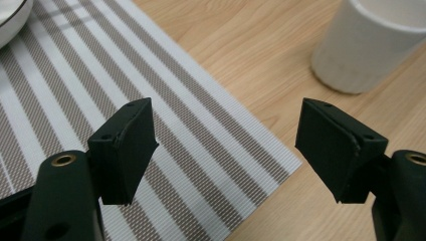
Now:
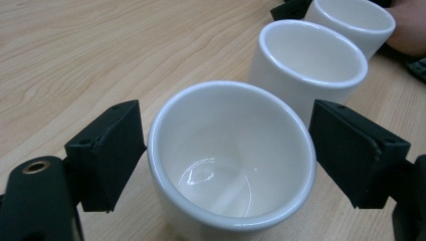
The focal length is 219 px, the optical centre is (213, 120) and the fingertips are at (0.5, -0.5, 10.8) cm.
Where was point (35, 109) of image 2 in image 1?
[215, 14]
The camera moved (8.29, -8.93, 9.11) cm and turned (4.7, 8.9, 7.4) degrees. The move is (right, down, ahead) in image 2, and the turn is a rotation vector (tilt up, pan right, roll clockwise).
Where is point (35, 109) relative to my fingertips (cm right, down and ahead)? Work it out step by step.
Match in image 1: (215, 14)
Lens distortion: small
Corrected for the turn = (215, 14) rotated by (-4.7, -8.9, -7.4) degrees = (169, 37)
Shift in x = 169 - 35 = 134 px
Pixels from centre = 169 - 213 = -44 px
Depth = (focal length * move right - pixels from centre * move ahead) / shift = (219 * 8.29 - (-44) * 9.11) / 134 = (1815.51 - (-400.84)) / 134 = 2216.35 / 134 = 16.5 cm
Right of the camera = (x - centre x) * depth / focal length = (35 - 213) * 16.5 / 219 = -13.4 cm
Down from the camera = (y - centre y) * depth / focal length = (109 - 120) * 16.5 / 219 = -0.8 cm
Offset = (right, down, depth) - fingertips = (-13.4, -0.8, 16.5) - (0.5, -0.5, 10.8) = (-13.9, -0.3, 5.7) cm
Would closing now pinch that exact spot? no
